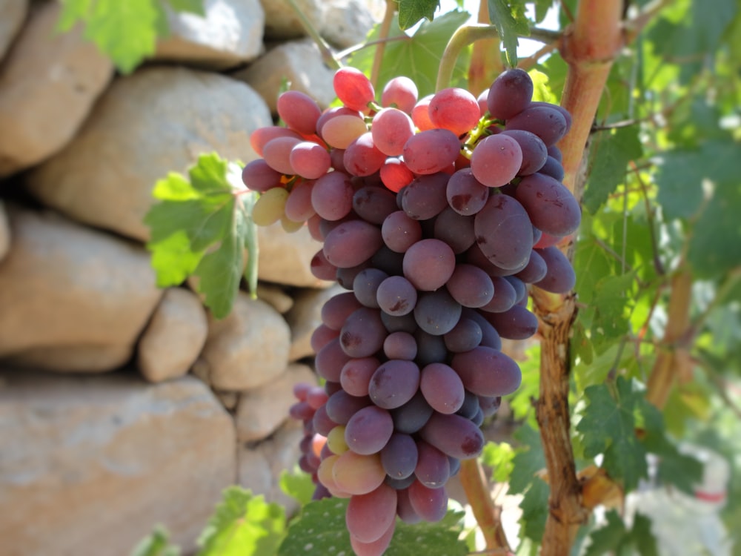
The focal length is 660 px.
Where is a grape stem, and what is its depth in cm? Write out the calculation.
Location: (459, 47)
Edges: (435, 90), (482, 24)
Span in the image = sqrt((482 - 435)^2 + (90 - 24)^2) = 81 px
Physical span: about 2.8 cm
Depth = focal length * physical span / span in the image = 660 * 2.8 / 81 = 22.8 cm
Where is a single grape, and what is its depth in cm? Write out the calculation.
Location: (504, 233)
Edges: (492, 196), (517, 270)
Span in the image = sqrt((517 - 492)^2 + (270 - 196)^2) = 78 px
Physical span: about 2.2 cm
Depth = focal length * physical span / span in the image = 660 * 2.2 / 78 = 18.6 cm
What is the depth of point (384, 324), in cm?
20.6
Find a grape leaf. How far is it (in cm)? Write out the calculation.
Location: (203, 230)
Edges: (198, 158), (216, 316)
Span in the image = sqrt((216 - 198)^2 + (316 - 158)^2) = 159 px
Physical span: about 7.0 cm
Depth = focal length * physical span / span in the image = 660 * 7.0 / 159 = 29.1 cm
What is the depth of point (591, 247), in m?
0.367
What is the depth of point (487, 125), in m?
0.202
